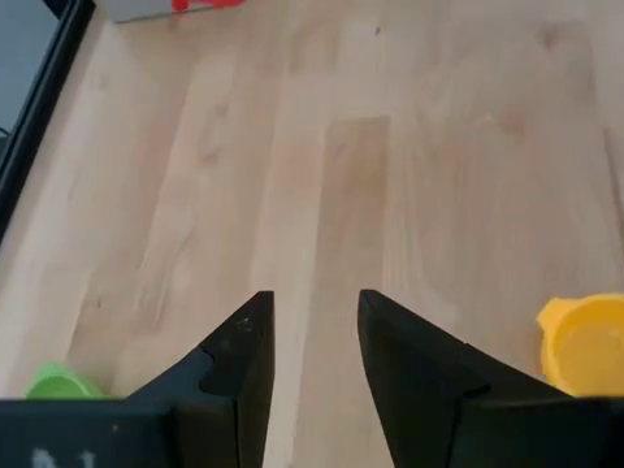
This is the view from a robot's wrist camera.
Distance of point [9, 146] from the lens? [centimetres] 38.6
How far is point [506, 312] from me, looking through this camera? [centimetres] 26.1
What's the distance from my viewpoint to point [443, 245]? [centimetres] 28.5
Which one is closer to the lens, point [510, 64] or point [427, 271], in this image? point [427, 271]
